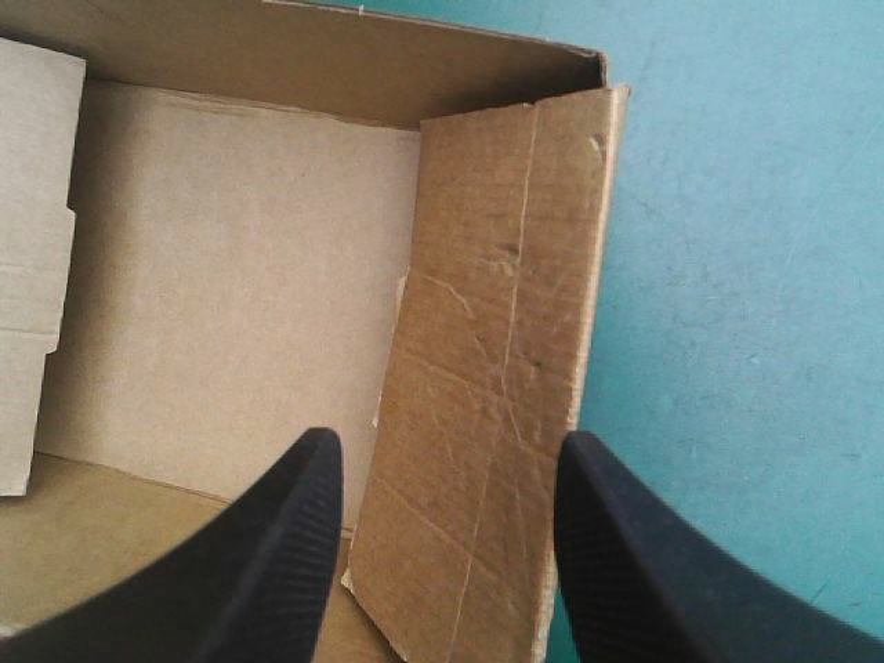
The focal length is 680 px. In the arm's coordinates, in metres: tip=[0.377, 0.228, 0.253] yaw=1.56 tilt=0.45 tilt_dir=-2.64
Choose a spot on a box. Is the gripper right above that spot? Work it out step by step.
Box: at (305, 183)
Spot straight below the gripper: (499, 424)
Offset right in the picture ≈ -0.099 m
Offset up in the picture ≈ 0.086 m
Picture right, in the arm's axes = (cos(yaw), sin(yaw)) = (cos(1.56), sin(1.56)) = (0.011, 1.000)
Picture up, in the arm's axes = (-sin(yaw), cos(yaw)) = (-1.000, 0.011)
Move = offset right × picture right + offset up × picture up = -0.099 × (0.011, 1.000) + 0.086 × (-1.000, 0.011) = (-0.087, -0.098) m
New position = tip + move = (0.377, 0.228) + (-0.087, -0.098) = (0.290, 0.130) m
Length of the move = √((-0.087)² + (-0.098)²) = 0.131 m
Lined up (within 0.02 m)? 0.131 ≥ 0.02, so no
